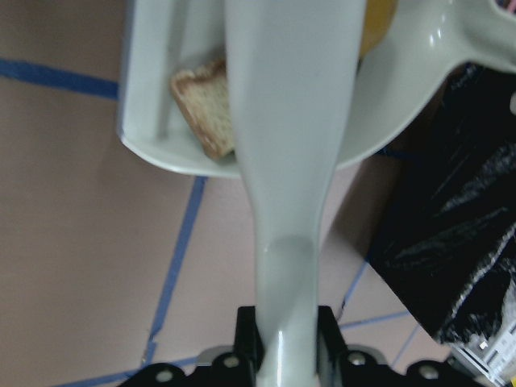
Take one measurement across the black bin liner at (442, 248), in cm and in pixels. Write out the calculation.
Real size: about 23.0 cm
Endpoints: (442, 103), (442, 342)
Size in pixels = 342 - 103 = 239 px
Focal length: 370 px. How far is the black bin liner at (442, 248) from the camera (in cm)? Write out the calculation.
Distance from the camera = focal length * real size / size in pixels = 370 * 23.0 / 239 = 35.6 cm
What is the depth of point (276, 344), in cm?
13.5
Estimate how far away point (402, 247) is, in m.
0.388
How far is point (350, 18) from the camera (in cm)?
12.4
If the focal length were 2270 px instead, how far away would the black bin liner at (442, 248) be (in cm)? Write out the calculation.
Distance from the camera = focal length * real size / size in pixels = 2270 * 23.0 / 239 = 218.5 cm
